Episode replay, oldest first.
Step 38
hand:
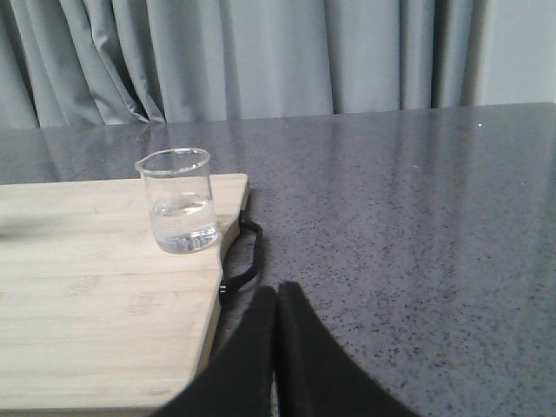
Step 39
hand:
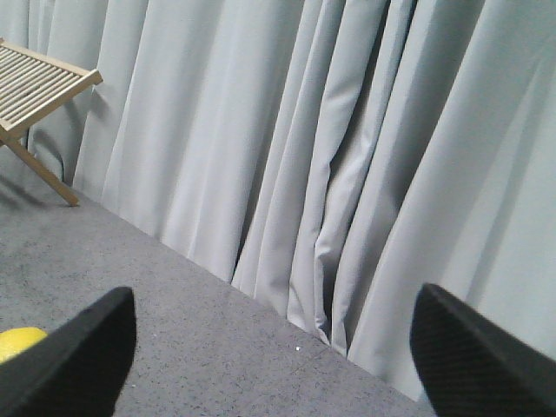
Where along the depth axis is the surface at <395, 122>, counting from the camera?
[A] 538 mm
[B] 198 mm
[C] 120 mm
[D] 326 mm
A
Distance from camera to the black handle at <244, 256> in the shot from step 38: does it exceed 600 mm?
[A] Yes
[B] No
B
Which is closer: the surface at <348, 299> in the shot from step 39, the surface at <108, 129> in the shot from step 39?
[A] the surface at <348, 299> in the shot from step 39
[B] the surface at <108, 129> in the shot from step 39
A
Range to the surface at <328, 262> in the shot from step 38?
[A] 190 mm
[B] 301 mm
B
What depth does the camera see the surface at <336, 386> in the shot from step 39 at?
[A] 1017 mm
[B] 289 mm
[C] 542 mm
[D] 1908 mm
C
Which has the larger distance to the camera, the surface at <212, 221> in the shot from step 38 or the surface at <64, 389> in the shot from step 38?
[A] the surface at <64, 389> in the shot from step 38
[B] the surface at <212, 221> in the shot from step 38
B
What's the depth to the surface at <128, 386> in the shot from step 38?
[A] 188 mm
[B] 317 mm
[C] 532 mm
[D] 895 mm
A
